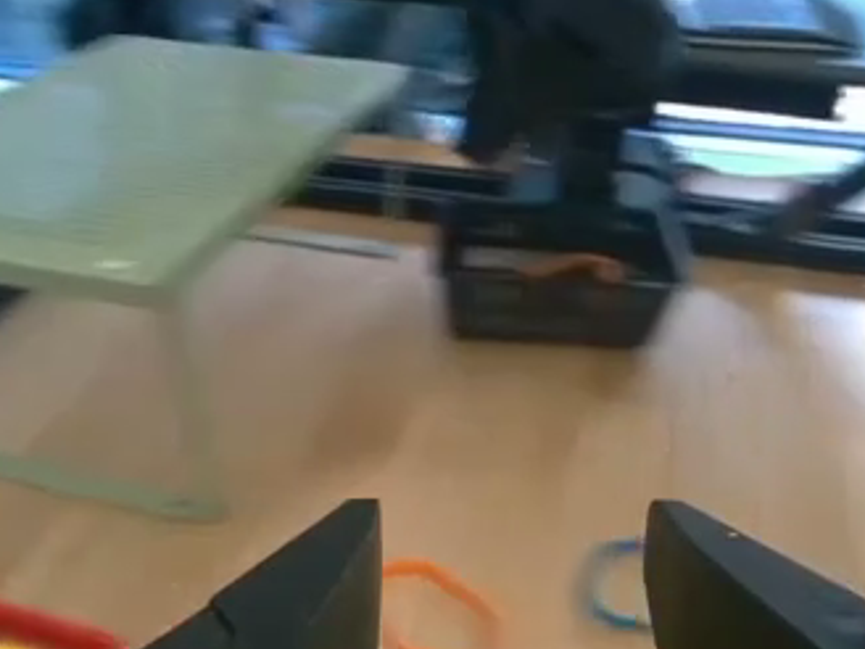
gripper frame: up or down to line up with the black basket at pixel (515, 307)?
Down
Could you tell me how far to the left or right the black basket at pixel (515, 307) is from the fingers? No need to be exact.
Right 4 centimetres
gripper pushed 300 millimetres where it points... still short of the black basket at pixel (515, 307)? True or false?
True
